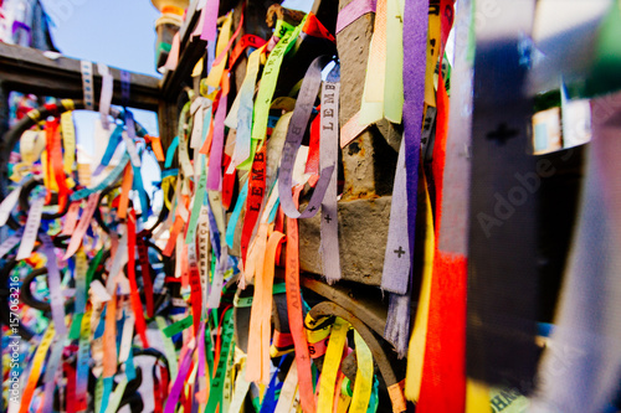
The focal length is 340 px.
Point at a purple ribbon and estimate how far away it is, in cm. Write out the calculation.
Pixel: (297, 140)
Edges: (296, 217), (317, 57)
Size in the image = sqrt((317 - 296)^2 + (217 - 57)^2) = 161 px
True size ≈ 13.0 cm
Depth = focal length * true size / size in the image = 340 * 13.0 / 161 = 27.5 cm
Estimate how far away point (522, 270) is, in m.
0.132
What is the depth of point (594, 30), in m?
0.125
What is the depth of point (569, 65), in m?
0.132
